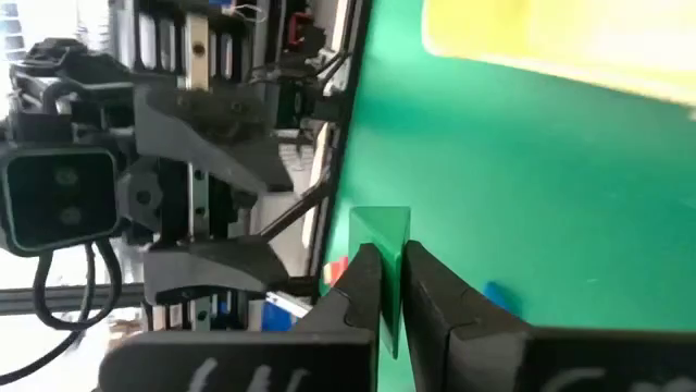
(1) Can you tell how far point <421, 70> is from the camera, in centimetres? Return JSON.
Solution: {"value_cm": 38.1}
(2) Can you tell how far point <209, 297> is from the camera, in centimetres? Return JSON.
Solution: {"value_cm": 19.0}
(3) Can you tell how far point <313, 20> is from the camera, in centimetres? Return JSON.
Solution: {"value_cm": 345.8}
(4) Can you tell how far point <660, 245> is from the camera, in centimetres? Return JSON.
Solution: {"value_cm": 17.1}
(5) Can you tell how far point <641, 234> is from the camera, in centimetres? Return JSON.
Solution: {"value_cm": 17.9}
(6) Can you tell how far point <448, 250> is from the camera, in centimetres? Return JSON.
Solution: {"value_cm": 32.8}
